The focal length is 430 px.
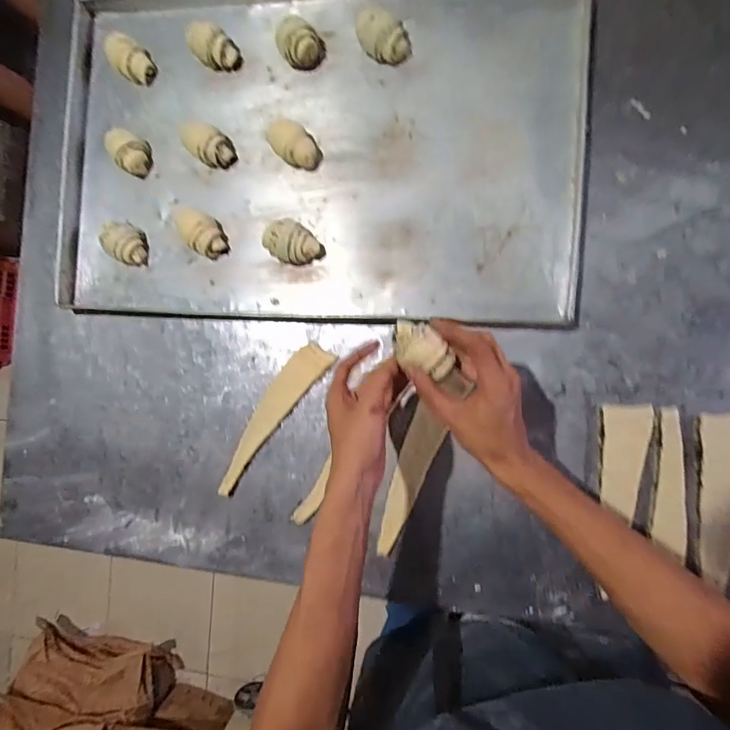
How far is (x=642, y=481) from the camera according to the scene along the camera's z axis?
19.74 inches

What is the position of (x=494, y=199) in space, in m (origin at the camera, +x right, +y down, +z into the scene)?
(0.162, -0.206, 0.537)

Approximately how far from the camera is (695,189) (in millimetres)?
504

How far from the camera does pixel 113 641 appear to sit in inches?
56.00

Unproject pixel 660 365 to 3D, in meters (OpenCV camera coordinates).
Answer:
(0.345, 0.000, 0.502)

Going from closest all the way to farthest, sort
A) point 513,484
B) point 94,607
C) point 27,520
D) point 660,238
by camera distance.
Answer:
point 513,484 < point 660,238 < point 27,520 < point 94,607

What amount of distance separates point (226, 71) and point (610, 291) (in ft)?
1.914

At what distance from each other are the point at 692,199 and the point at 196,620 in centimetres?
174.1

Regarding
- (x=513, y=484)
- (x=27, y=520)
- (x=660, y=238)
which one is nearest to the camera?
(x=513, y=484)

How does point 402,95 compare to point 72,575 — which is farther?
point 72,575

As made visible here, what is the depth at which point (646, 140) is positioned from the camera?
51.4 cm

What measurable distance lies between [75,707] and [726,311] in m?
1.769

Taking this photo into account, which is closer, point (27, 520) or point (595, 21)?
point (595, 21)

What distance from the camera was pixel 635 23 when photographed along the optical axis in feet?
1.647

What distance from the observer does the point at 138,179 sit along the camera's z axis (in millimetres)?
618

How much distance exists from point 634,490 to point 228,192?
25.23 inches

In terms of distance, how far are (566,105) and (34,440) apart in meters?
0.845

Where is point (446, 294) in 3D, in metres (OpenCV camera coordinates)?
(0.104, -0.089, 0.546)

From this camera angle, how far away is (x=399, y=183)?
1.825ft

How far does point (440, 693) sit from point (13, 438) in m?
0.669

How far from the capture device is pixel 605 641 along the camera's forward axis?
0.475 metres

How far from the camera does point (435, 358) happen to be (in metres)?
0.420
